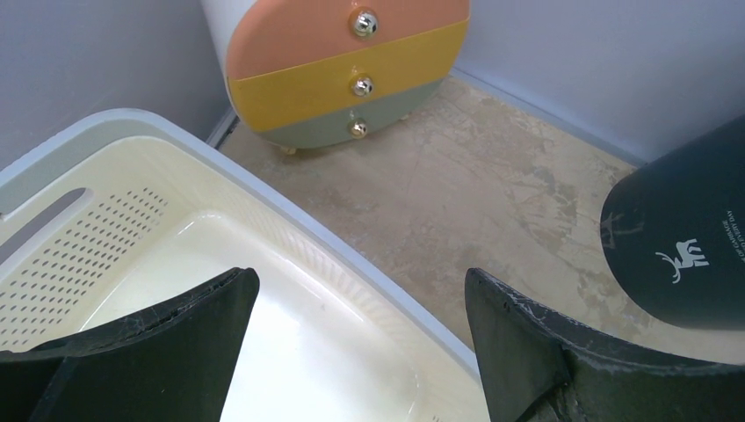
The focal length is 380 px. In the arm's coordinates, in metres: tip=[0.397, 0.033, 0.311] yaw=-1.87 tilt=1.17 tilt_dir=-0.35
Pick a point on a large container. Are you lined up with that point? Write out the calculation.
Large container: at (674, 208)
Going straight down, the gripper lands at: (339, 320)
Error right in the picture ≈ 0.339 m
Error up in the picture ≈ 0.107 m
Picture right, in the arm's axes = (cos(yaw), sin(yaw)) = (cos(-1.87), sin(-1.87)) = (-0.295, -0.956)
Picture up, in the arm's axes = (-sin(yaw), cos(yaw)) = (0.956, -0.295)
Move = error right × picture right + error up × picture up = 0.339 × (-0.295, -0.956) + 0.107 × (0.956, -0.295) = (0.002, -0.356) m
Goal = tip + move = (0.397, 0.033) + (0.002, -0.356) = (0.399, -0.323) m
Length of the move = √(0.002² + (-0.356)²) = 0.356 m
Lined up (within 0.02 m)? 0.356 ≥ 0.02, so no
